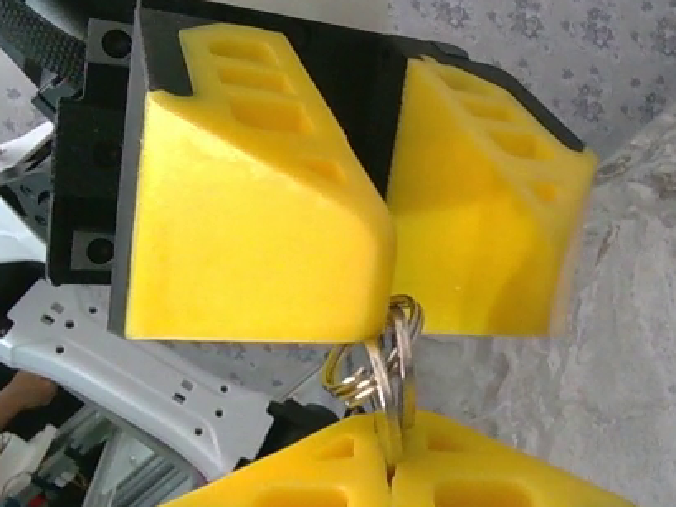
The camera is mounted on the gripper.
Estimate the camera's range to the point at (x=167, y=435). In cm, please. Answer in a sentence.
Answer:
In camera coordinates, the point at (x=167, y=435) has a depth of 46.3 cm.
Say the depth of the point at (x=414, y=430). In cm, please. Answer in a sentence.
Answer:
From the lens, the point at (x=414, y=430) is about 8.6 cm away.
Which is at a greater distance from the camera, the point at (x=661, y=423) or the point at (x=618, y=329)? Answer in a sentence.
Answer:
Checking the point at (x=661, y=423) against the point at (x=618, y=329), the farther from the camera turns out to be the point at (x=618, y=329).
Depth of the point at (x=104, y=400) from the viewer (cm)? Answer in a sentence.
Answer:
From the viewpoint of this photo, the point at (x=104, y=400) is 45.8 cm away.
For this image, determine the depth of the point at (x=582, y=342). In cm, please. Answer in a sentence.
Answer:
The depth of the point at (x=582, y=342) is 52.9 cm.
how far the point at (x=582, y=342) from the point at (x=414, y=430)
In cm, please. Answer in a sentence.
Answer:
The actual distance between the point at (x=582, y=342) and the point at (x=414, y=430) is close to 48.6 cm.
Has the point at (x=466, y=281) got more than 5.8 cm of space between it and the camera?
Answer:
yep
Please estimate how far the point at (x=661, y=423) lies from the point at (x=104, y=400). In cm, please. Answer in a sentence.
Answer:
The straight-line distance between the point at (x=661, y=423) and the point at (x=104, y=400) is 37.6 cm.
